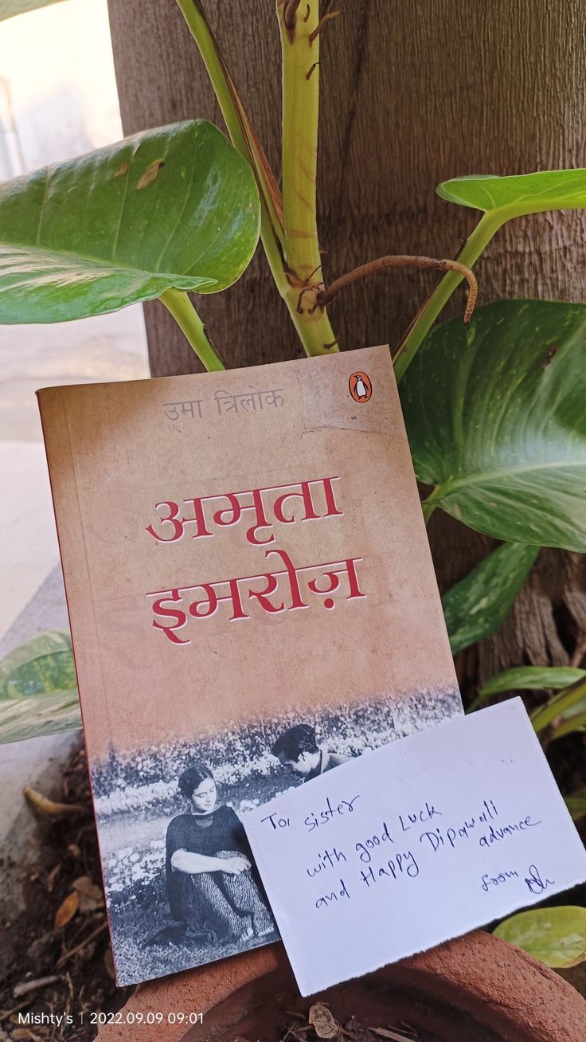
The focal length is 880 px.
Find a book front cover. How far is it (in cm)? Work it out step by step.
Location: (236, 623)
Edge pixels: (179, 967), (273, 368)
Size in pixels = √((273 - 179)² + (967 - 368)²) = 606 px
Physical size ≈ 19.2 cm
Depth = focal length · physical size / size in pixels = 880 · 19.2 / 606 = 27.9 cm
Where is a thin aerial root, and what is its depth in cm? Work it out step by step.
Location: (403, 264)
Edge pixels: (318, 293), (474, 274)
Size in pixels = √((474 - 318)² + (293 - 274)²) = 157 px
Physical size ≈ 5.2 cm
Depth = focal length · physical size / size in pixels = 880 · 5.2 / 157 = 29.1 cm
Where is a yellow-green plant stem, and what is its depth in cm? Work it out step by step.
Location: (444, 290)
Edge pixels: (395, 373), (501, 210)
Size in pixels = √((501 - 395)² + (373 - 210)²) = 194 px
Physical size ≈ 7.2 cm
Depth = focal length · physical size / size in pixels = 880 · 7.2 / 194 = 32.7 cm
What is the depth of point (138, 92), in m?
0.409
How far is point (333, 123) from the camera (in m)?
0.378
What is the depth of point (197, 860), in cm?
26.8
